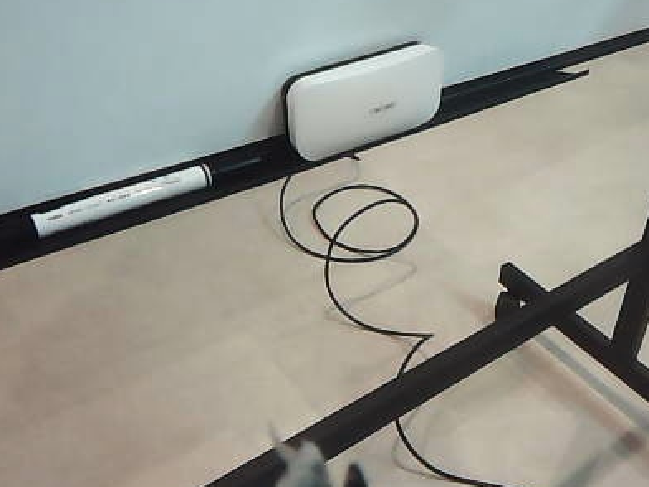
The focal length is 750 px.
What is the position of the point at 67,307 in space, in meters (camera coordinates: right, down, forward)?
(-0.454, 0.111, 1.413)

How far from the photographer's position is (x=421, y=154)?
181.8 centimetres

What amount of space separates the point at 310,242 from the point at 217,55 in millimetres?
1078

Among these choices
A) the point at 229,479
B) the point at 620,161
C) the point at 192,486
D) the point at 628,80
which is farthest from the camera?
the point at 628,80

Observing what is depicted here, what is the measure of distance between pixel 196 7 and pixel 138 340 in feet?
3.181

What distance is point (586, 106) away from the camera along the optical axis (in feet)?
6.707

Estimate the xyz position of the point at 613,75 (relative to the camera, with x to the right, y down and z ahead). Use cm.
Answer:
(88.6, -51.5, 220.8)

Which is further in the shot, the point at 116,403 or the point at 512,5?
the point at 116,403

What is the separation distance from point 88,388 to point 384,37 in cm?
91.6

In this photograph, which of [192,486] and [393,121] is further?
[192,486]

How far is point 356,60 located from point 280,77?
0.058 metres

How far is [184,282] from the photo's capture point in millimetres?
1457

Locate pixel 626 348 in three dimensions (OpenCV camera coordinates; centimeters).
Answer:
(46.6, 16.4, 113.6)

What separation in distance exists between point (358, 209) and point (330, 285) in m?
0.257

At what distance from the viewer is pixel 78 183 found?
1.558 feet

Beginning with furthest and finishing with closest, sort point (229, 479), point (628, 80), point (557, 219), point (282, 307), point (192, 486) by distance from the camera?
point (628, 80)
point (557, 219)
point (282, 307)
point (192, 486)
point (229, 479)

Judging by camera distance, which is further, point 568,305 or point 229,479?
point 568,305

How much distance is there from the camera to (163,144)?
0.491 m

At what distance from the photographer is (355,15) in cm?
51.8

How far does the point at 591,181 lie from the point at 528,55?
1182 mm

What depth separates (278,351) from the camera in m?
1.313

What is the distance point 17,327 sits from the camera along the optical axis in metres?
1.374

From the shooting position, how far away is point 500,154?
1.826 metres
